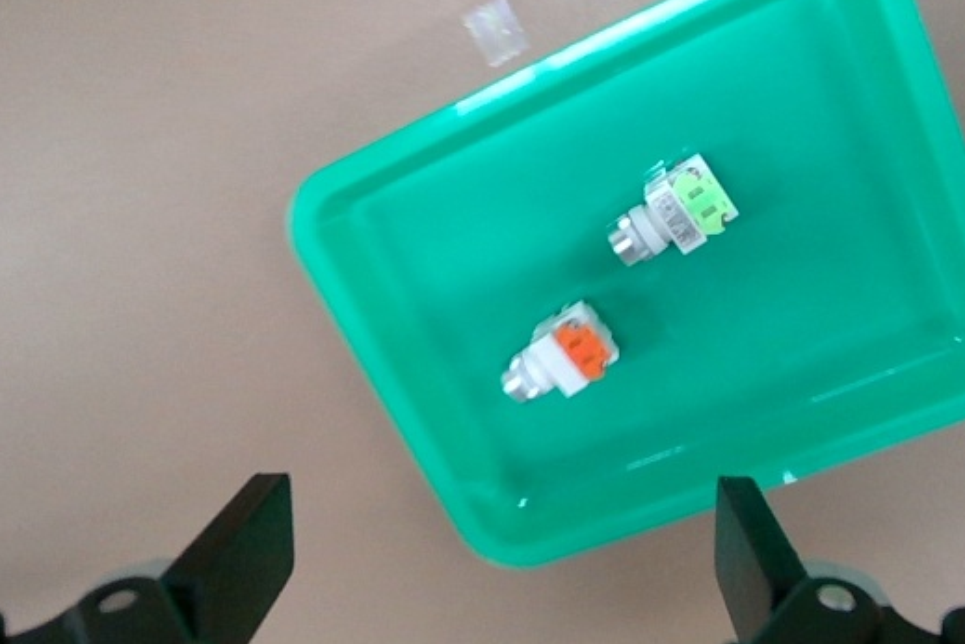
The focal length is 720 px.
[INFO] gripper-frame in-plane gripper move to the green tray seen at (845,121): right: 161mm and up: 94mm
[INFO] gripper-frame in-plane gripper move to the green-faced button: right: 80mm and up: 53mm
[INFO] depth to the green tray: 371mm
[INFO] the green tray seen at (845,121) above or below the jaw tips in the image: above
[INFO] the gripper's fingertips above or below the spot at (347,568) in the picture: above
